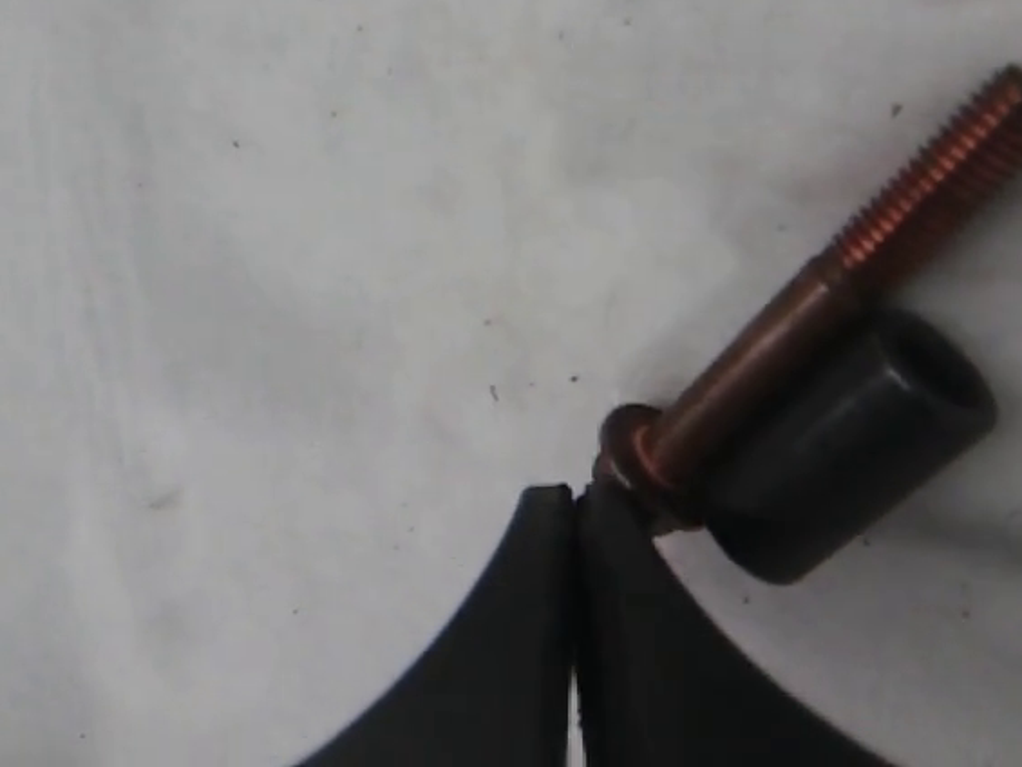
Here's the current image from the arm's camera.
From this photo, how wide is the black sleeve (centimeters)? -> About 1.7 centimetres
How long is the black sleeve, as best you can tell (centimeters)? -> About 3.8 centimetres
Along the viewing direction, how far away is the copper bolt (centimeters)? -> About 10.6 centimetres
What's the depth to the black sleeve (centimeters)? -> About 10.3 centimetres
